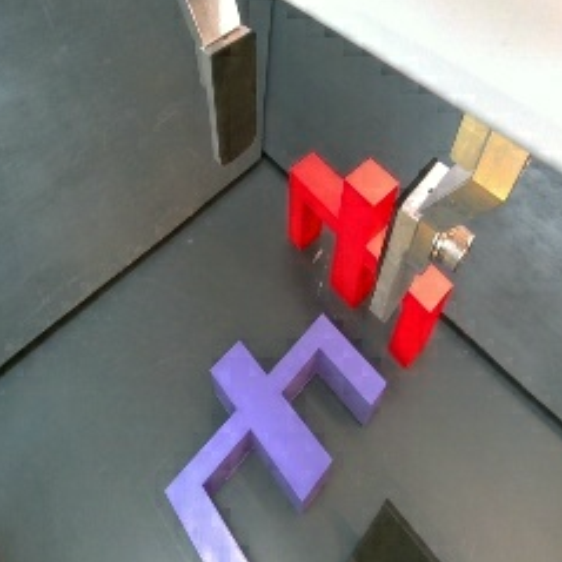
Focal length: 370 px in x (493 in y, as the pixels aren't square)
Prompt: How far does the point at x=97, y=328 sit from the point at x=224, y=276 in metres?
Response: 0.121 metres

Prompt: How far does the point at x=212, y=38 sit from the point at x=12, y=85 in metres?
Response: 0.272 metres

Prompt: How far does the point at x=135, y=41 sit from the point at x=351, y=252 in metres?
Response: 0.256 metres

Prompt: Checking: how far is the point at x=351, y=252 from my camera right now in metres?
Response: 0.313 metres

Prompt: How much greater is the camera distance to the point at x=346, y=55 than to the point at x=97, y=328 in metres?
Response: 0.053 metres

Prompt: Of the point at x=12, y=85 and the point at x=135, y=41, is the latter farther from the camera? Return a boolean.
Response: True

